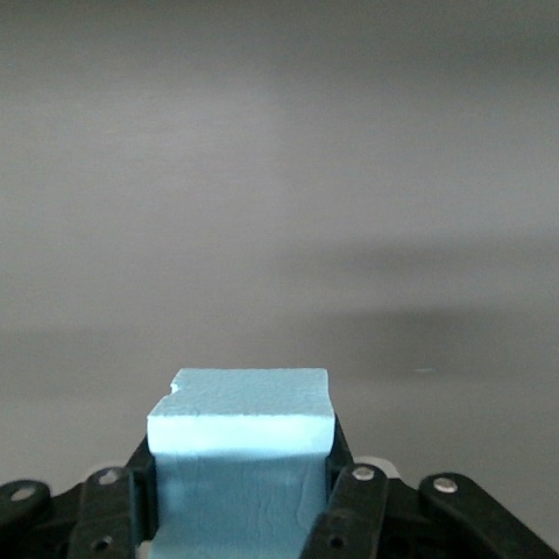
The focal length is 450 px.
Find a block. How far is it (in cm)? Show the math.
Position in the image: (241, 437)
Edges: (156, 464), (324, 464)
Span in the image = 324 - 156 = 168 px
True span ≈ 4.9 cm
Depth = focal length × true span / span in the image = 450 × 4.9 / 168 = 13.1 cm
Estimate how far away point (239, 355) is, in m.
0.446
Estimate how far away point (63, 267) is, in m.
0.433
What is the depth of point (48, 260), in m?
0.431
